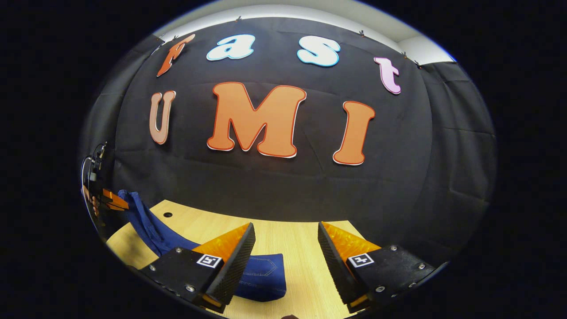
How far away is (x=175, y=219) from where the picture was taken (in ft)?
1.519

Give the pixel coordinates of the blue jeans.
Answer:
[266, 277]

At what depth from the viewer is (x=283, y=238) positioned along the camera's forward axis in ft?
1.666

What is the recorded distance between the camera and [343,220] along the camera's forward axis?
2.134ft

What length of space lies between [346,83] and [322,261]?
74.2cm

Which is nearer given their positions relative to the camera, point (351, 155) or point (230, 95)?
point (230, 95)

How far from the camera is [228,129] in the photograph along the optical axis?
0.455 metres

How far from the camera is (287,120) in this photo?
456 millimetres

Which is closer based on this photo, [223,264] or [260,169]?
[223,264]

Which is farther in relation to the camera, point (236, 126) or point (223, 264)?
point (236, 126)

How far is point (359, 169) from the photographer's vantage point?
0.543m

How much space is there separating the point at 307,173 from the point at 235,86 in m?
0.455

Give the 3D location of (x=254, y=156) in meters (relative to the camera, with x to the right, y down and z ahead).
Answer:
(-0.107, -0.031, 0.498)

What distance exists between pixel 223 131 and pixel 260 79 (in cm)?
24.4

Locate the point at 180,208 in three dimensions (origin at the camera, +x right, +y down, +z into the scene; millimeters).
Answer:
(-556, 268, 573)

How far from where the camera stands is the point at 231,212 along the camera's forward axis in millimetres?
603

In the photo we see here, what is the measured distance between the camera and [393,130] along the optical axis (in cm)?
49.3

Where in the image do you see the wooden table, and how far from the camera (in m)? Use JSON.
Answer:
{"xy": [292, 230], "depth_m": 0.571}

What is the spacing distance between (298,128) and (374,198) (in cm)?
56.0
